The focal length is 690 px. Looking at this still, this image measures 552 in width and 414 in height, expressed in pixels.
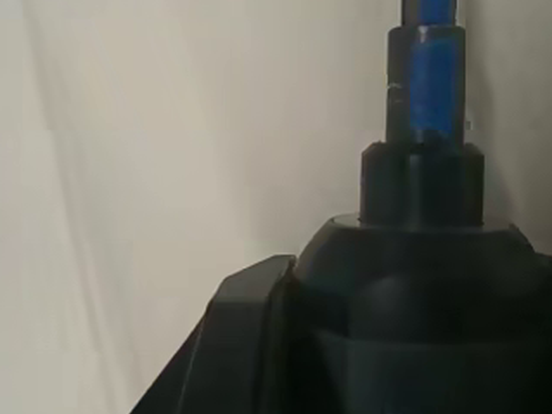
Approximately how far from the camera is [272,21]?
5.05 inches

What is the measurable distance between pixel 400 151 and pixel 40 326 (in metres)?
0.129

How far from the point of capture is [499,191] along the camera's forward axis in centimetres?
9.5

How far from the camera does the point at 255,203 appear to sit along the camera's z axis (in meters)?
0.132

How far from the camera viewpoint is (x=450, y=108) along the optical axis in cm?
8.9

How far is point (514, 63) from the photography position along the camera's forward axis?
0.095 m

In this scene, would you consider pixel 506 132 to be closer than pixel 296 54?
Yes

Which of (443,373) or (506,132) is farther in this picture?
(506,132)

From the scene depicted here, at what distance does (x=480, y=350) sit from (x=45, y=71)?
0.141 metres

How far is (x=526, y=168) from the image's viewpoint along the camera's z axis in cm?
9.3

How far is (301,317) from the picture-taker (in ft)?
0.274

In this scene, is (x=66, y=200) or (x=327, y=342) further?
(x=66, y=200)

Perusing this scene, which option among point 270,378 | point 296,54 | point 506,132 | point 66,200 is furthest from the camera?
point 66,200

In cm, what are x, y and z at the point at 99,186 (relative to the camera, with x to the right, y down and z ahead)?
(-4.1, -0.5, 16.6)

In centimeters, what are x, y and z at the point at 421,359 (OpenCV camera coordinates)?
(1.6, 1.7, 7.4)

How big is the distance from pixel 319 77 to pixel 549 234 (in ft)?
0.163

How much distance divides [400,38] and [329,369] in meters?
0.044

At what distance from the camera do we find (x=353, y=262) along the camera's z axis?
8.2 centimetres

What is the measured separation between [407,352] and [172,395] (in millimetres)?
26

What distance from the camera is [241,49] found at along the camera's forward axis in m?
0.134

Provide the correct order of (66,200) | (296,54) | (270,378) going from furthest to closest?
1. (66,200)
2. (296,54)
3. (270,378)

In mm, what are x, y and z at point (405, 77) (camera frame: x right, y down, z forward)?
(17, -17, 89)
